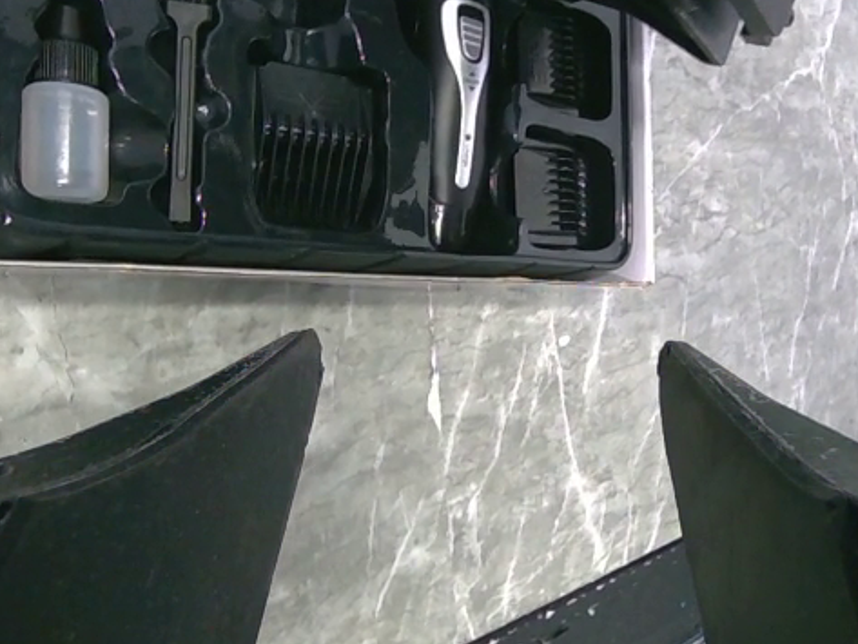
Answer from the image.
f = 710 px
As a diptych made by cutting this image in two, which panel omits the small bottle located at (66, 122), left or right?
right
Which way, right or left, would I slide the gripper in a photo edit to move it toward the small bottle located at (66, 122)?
left
